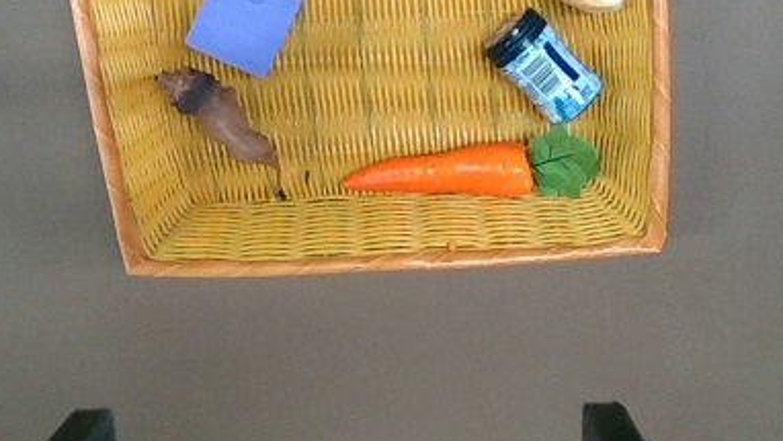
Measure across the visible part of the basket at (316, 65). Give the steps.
Physical size ≈ 39.0 cm
Endpoints: (87, 79), (666, 45)
Apparent size = √((666 - 87)² + (79 - 45)²) = 580 px
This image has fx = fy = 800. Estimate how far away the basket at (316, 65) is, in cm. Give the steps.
Distance = focal length × physical size / apparent size = 800 × 39.0 / 580 = 53.8 cm
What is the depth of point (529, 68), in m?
0.555
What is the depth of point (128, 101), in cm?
55.4
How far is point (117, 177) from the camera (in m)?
0.547
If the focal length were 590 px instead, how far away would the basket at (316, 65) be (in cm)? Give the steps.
Distance = focal length × physical size / apparent size = 590 × 39.0 / 580 = 39.7 cm
